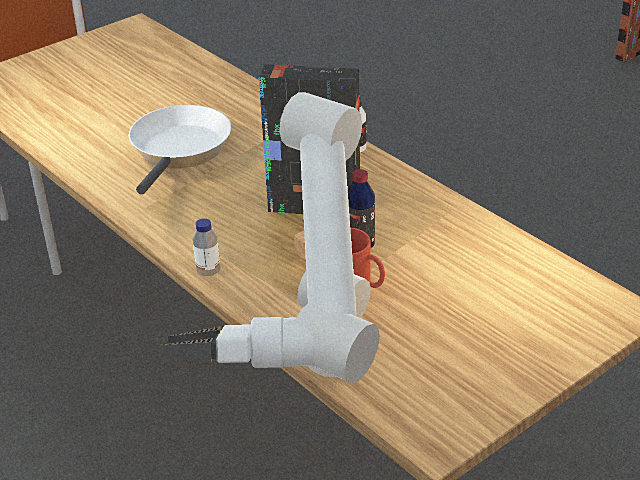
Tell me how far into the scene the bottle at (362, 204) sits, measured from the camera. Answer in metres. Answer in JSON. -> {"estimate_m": 2.21}
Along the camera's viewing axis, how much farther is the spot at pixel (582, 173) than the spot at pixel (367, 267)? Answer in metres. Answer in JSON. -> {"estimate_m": 1.66}
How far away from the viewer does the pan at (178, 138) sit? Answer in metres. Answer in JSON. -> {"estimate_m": 2.65}
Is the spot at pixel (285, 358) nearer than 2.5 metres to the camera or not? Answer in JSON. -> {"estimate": true}
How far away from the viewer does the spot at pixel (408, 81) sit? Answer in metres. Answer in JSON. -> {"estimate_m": 4.35}
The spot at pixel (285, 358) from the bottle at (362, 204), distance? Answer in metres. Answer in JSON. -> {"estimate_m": 0.74}
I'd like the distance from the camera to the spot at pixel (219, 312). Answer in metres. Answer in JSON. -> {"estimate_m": 2.15}
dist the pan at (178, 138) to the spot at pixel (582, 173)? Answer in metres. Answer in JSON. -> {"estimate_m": 1.67}
